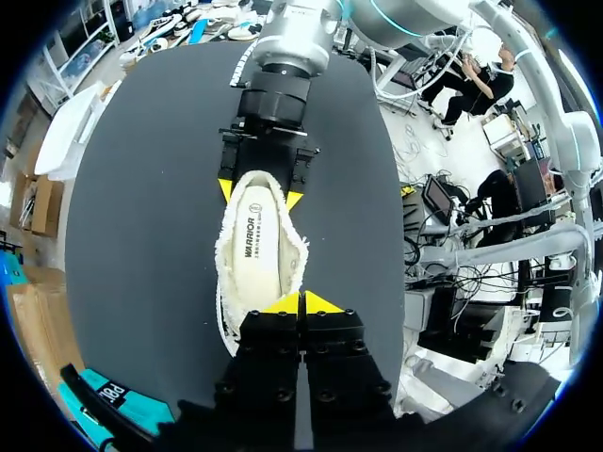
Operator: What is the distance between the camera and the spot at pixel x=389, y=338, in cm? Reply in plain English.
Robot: The picture puts the spot at pixel x=389, y=338 at a depth of 29cm.
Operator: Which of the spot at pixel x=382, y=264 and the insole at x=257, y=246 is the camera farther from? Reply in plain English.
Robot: Seen from the camera, of the spot at pixel x=382, y=264 and the insole at x=257, y=246 the further one is the spot at pixel x=382, y=264.
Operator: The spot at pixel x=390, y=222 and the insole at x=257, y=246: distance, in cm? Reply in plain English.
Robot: The real-world distance between the spot at pixel x=390, y=222 and the insole at x=257, y=246 is approximately 23cm.
